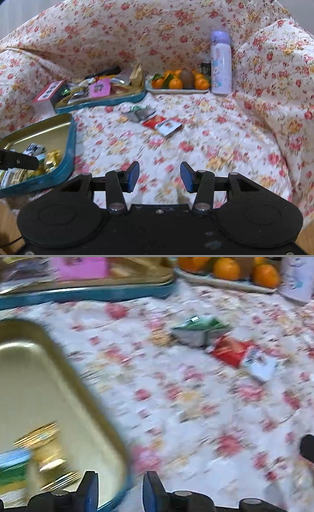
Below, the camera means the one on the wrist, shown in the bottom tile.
How do point (x=77, y=474) and point (x=175, y=269) compare, which is closer to the camera?
a) point (x=175, y=269)
b) point (x=77, y=474)
b
Compute the depth of point (x=193, y=260) in camera coordinates.
a) 150.1 cm
b) 65.7 cm
c) 99.3 cm
d) 43.4 cm
d
I want to know how far point (x=53, y=264) is from the camera.
a) 70.7 cm
b) 49.3 cm
c) 34.3 cm
d) 23.9 cm
c
